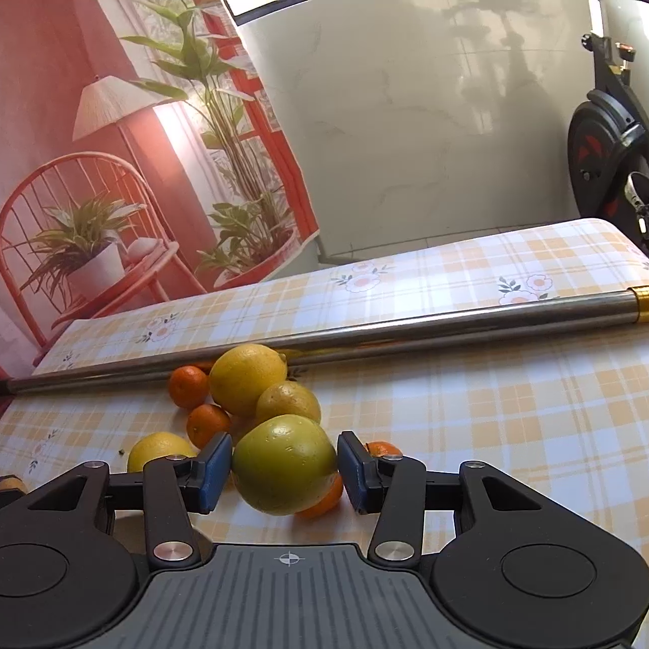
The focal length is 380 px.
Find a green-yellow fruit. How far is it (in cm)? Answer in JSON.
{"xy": [283, 465], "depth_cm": 12.6}
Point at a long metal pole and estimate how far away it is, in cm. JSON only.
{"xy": [328, 351], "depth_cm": 31.1}
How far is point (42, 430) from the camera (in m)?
0.42
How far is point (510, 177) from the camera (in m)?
1.07
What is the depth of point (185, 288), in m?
0.96
